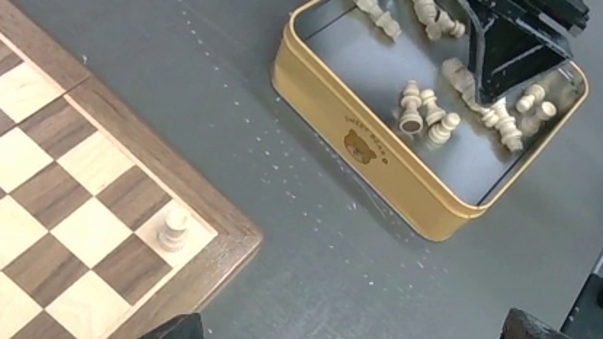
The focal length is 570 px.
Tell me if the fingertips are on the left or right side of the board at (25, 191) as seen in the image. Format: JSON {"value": "right"}
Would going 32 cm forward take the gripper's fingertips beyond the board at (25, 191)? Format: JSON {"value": true}
